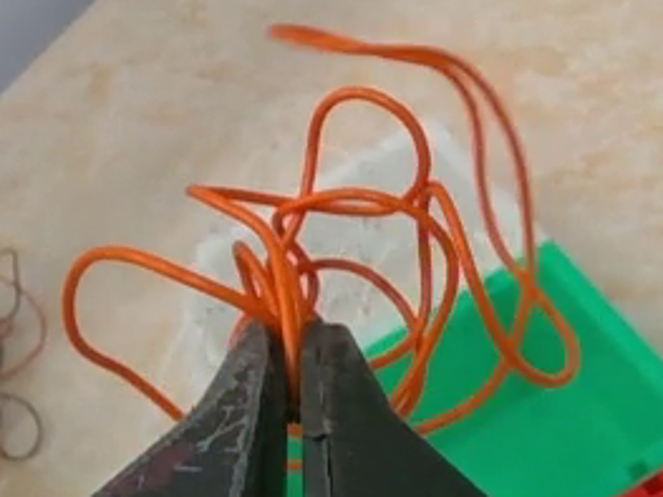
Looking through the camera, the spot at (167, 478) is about 3.6 in away.
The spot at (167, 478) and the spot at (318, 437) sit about 0.6 in from each other.
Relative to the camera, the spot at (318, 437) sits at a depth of 4.0 in.
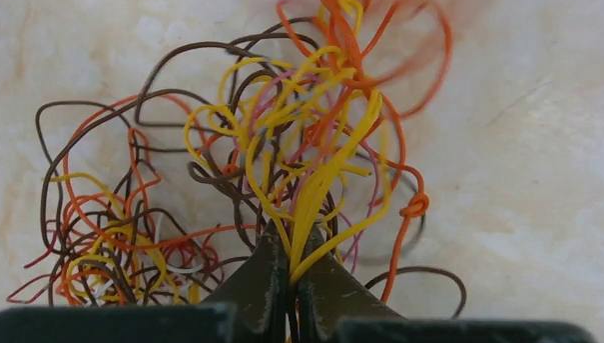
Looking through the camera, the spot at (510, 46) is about 6.3 in away.
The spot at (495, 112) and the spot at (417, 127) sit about 1.2 in from each other.
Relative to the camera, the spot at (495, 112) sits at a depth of 6.5 in.
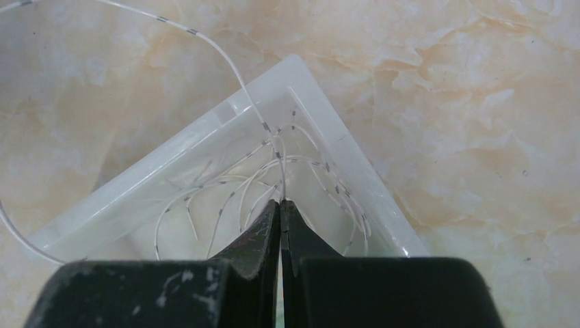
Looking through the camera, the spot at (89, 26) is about 7.9 in away.
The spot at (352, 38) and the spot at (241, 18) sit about 2.9 in from each other.
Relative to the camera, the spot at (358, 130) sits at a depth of 7.2 in.
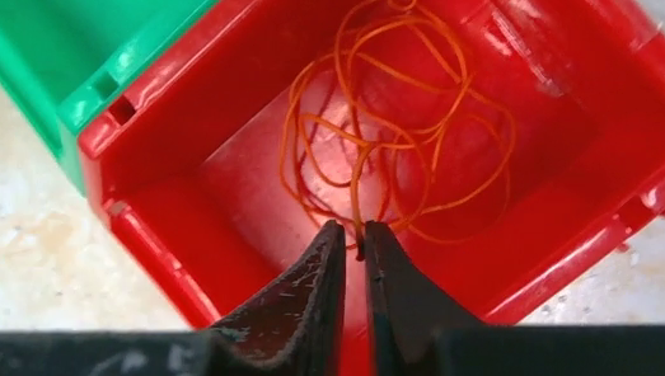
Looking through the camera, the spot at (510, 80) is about 8.2 in away.
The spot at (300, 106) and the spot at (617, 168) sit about 4.8 in from each other.
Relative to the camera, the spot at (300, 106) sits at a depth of 8.9 in.
